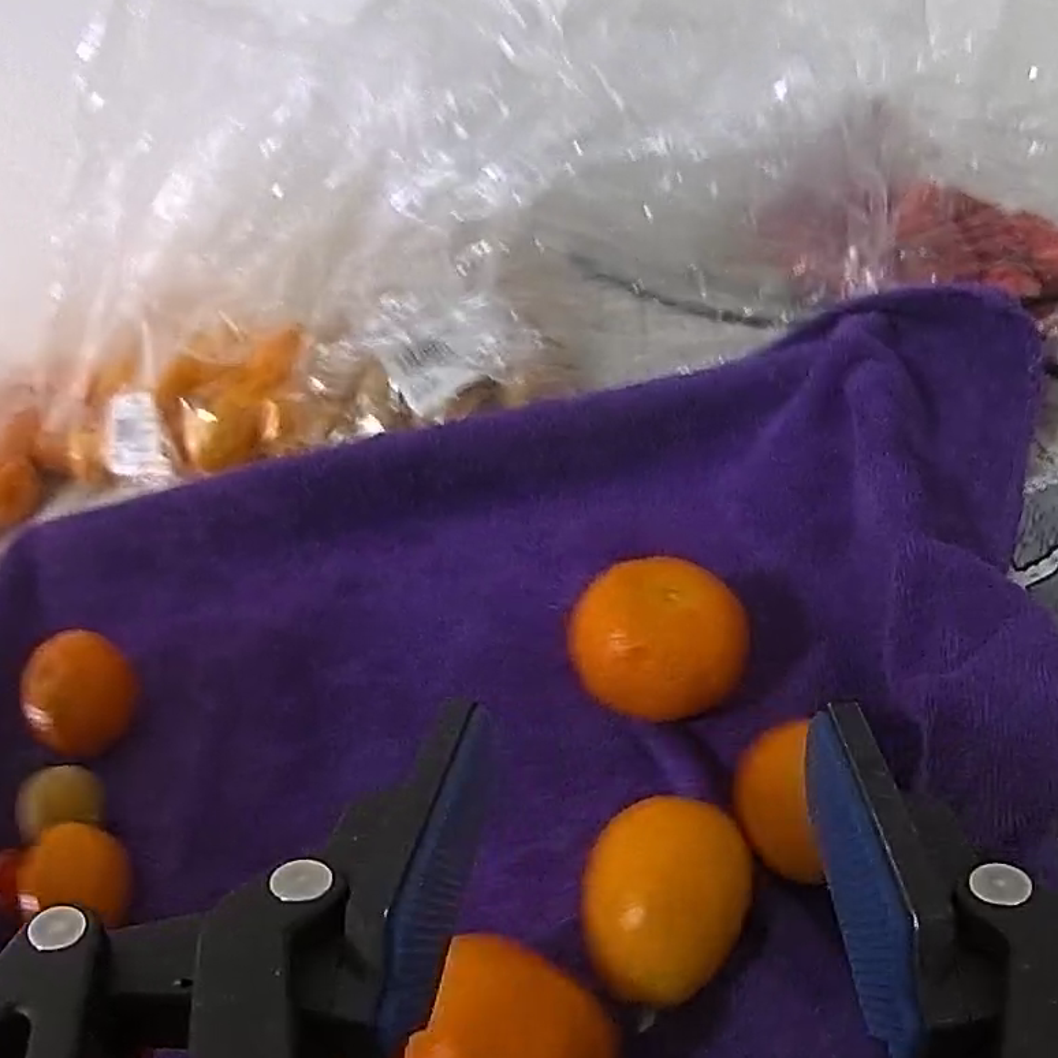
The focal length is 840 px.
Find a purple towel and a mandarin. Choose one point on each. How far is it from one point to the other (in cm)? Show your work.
Purple towel: pixel (387, 563), depth ≈ 26.0 cm
Mandarin: pixel (660, 639), depth ≈ 18.3 cm
Gap in the image plane ≈ 8.7 cm
Depth gap = 26.0 − 18.3 = 7.7 cm
Distance = √(gap in the image plane² + depth gap²) = √(8.7² + 7.7²) = 11.6 cm
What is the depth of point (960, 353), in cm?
23.3
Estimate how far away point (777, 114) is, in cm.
21.4
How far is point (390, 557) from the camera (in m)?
0.261
